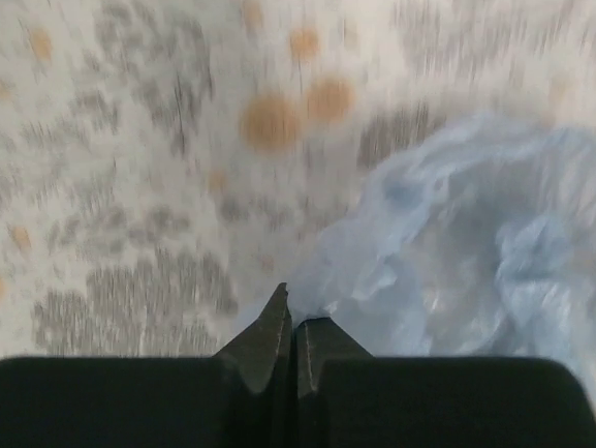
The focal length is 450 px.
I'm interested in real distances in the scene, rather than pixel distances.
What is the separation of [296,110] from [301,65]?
0.091ft

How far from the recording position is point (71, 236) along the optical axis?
1.017 feet

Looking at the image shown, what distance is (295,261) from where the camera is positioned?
0.307 metres

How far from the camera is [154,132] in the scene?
29.5cm

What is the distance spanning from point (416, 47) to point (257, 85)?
103mm

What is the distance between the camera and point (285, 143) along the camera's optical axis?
11.53 inches

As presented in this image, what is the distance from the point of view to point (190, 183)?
11.81 inches

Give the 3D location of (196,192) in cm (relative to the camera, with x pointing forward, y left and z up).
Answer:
(30.1, 6.8, 2.1)

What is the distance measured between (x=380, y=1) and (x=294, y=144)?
0.336 feet

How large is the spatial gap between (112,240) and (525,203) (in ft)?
0.905

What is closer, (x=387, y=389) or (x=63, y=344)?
(x=387, y=389)

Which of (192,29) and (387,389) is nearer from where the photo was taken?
(387,389)

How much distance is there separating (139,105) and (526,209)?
0.258m

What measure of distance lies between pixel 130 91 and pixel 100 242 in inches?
4.12

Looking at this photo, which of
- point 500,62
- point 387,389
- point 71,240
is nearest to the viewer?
point 387,389

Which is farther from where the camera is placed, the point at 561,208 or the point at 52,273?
the point at 52,273

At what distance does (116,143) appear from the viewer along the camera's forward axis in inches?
11.71

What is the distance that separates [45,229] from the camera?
310 mm

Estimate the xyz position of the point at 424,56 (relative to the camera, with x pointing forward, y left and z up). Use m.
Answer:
(0.280, -0.080, 0.106)

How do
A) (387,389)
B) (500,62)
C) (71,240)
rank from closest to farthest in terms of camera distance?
(387,389)
(500,62)
(71,240)

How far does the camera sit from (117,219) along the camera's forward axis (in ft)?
1.006

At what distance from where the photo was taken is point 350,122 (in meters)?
0.289

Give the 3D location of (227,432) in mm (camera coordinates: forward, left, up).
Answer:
(36, 6, -17)
